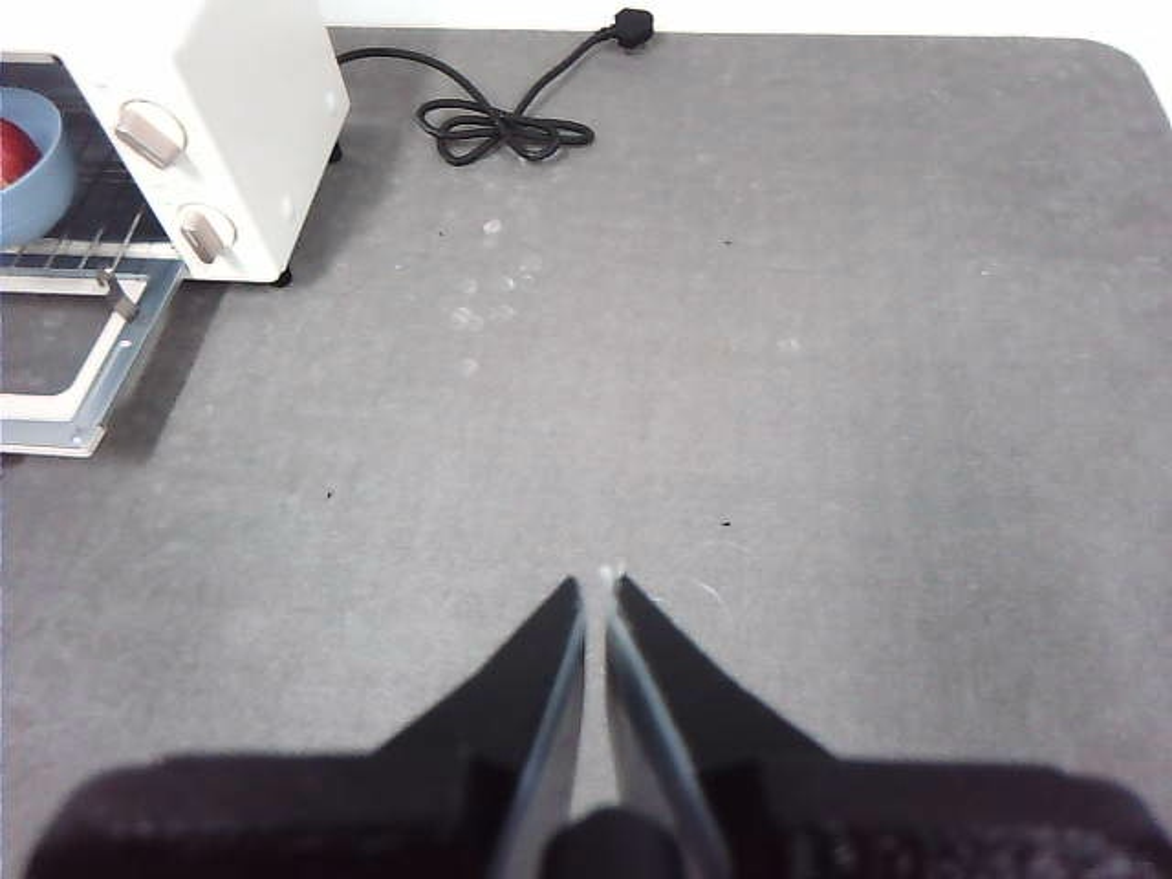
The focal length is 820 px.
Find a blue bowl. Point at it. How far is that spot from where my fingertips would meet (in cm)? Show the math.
Where the fingertips would meet: pixel (599, 596), depth ~ 13.4 cm
Blue bowl: pixel (33, 202), depth ~ 49.7 cm
Forward = object depth - fingertip depth = 49.7 - 13.4 = 36.3 cm
Right of the fingertips ~ -34.1 cm
Down from the fingertips ~ -16.7 cm
Distance = sqrt(forward**2 + right**2 + down**2) = sqrt(36.3**2 + (-34.1)**2 + (-16.7)**2) = 52.5 cm
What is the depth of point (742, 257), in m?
0.617
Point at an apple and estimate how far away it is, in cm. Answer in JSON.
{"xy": [19, 151], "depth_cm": 50.3}
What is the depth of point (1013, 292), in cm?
59.0
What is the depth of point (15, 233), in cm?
50.5
